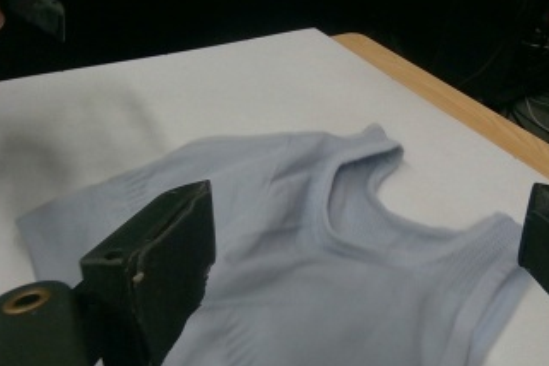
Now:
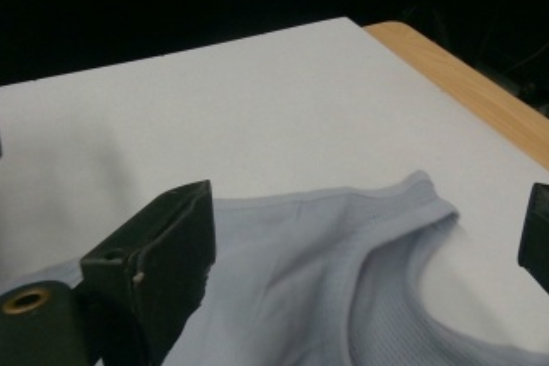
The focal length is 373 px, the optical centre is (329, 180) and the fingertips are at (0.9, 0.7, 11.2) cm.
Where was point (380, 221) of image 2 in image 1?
[348, 149]
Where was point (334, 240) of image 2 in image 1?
[314, 159]
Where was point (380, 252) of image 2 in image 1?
[348, 168]
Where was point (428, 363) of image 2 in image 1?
[383, 233]
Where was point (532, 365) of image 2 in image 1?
[455, 234]
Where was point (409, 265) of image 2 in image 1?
[370, 181]
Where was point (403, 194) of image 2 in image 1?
[363, 137]
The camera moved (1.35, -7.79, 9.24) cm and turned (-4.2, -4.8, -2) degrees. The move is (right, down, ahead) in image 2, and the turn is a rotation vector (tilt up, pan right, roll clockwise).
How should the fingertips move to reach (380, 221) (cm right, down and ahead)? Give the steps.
Match in image 1: (348, 149)
Lens distortion: small
With the camera's turn undone = (348, 149) rotated by (4.2, 4.8, 2) degrees = (381, 122)
Shift in y = 122 - 221 = -99 px
Pixels from centre = 122 - 180 = -58 px
Depth = (focal length * move down - pixels from centre * move ahead) / shift = (373 * (-7.79) - (-58) * 9.24) / (-99) = (-2905.67 - (-535.92)) / (-99) = -2369.75 / (-99) = 23.9 cm
Right of the camera = (x - centre x) * depth / focal length = (380 - 329) * 23.9 / 373 = 3.3 cm
Down from the camera = (y - centre y) * depth / focal length = (221 - 180) * 23.9 / 373 = 2.6 cm
Offset = (right, down, depth) - fingertips = (3.3, 2.6, 23.9) - (0.9, 0.7, 11.2) = (2.4, 1.9, 12.7) cm
Between the fingers? no
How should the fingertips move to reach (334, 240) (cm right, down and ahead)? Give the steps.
Match in image 1: (314, 159)
Lens distortion: small
With the camera's turn undone = (314, 159) rotated by (4.2, 4.8, 2) degrees = (347, 131)
Shift in y = 131 - 240 = -109 px
Pixels from centre = 131 - 180 = -49 px
Depth = (focal length * move down - pixels from centre * move ahead) / shift = (373 * (-7.79) - (-49) * 9.24) / (-109) = (-2905.67 - (-452.76)) / (-109) = -2452.91 / (-109) = 22.5 cm
Right of the camera = (x - centre x) * depth / focal length = (334 - 329) * 22.5 / 373 = 0.3 cm
Down from the camera = (y - centre y) * depth / focal length = (240 - 180) * 22.5 / 373 = 3.6 cm
Offset = (right, down, depth) - fingertips = (0.3, 3.6, 22.5) - (0.9, 0.7, 11.2) = (-0.6, 2.9, 11.3) cm
Between the fingers? no
